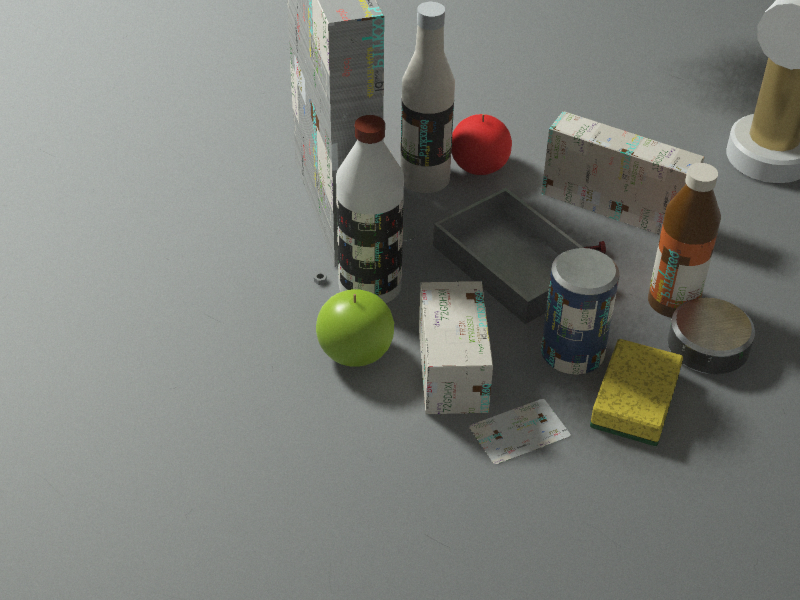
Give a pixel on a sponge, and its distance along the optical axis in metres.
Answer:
(636, 392), 1.256 metres

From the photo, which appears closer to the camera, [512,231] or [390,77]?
[512,231]

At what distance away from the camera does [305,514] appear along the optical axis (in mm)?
1180

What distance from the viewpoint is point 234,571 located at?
3.721ft

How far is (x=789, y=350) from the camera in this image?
1341 mm

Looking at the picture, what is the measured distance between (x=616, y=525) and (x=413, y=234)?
441 millimetres

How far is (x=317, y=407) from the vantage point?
1274mm

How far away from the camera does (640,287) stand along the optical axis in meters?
1.406

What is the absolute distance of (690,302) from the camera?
4.396 ft

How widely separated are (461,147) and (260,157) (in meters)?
0.249

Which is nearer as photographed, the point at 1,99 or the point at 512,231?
the point at 512,231

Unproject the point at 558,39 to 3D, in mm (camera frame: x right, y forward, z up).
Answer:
(218, 1762, 359)

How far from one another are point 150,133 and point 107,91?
0.367ft

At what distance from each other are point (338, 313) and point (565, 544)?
0.317 meters

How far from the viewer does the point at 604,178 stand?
145.8 centimetres

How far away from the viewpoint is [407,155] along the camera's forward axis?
1491 mm

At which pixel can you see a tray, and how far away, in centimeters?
[505,250], 144.2 centimeters

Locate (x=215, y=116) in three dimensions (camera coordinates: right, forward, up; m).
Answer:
(-0.234, 1.622, 0.233)

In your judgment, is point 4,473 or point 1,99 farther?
point 1,99
